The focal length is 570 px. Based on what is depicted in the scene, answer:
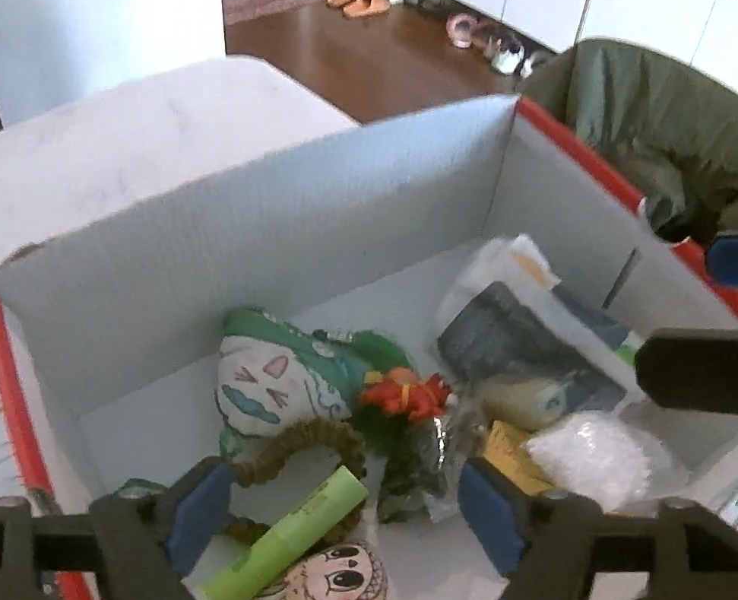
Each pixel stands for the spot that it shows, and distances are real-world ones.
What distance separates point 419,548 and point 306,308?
0.14 metres

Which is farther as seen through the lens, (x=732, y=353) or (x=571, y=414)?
(x=571, y=414)

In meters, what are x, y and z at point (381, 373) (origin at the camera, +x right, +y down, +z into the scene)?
(0.007, 0.038, 0.290)

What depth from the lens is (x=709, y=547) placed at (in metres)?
0.08

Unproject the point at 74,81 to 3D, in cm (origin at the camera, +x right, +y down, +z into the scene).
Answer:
(-63.2, -48.5, 105.0)

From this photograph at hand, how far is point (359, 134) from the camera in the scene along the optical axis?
0.26 meters

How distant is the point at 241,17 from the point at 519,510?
2533mm

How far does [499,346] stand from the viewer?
0.914 ft

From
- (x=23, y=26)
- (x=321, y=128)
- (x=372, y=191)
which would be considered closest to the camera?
(x=372, y=191)

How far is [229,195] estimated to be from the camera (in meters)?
0.24

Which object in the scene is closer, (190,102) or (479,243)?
(479,243)

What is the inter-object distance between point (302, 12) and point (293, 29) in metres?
0.19

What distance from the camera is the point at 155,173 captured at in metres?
0.39

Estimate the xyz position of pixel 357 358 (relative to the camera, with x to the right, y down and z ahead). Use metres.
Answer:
(-0.006, 0.029, 0.280)

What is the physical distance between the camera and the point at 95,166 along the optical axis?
15.50 inches

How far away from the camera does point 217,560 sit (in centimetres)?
22.7

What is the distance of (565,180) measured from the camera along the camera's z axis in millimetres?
285

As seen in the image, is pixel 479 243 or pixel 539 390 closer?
pixel 539 390

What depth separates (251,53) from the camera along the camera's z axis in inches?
79.60

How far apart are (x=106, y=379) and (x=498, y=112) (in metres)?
0.25

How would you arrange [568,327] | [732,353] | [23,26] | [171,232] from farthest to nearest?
[23,26] > [568,327] > [171,232] > [732,353]

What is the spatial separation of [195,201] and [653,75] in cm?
56.7

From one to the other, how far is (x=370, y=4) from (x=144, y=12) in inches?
59.85
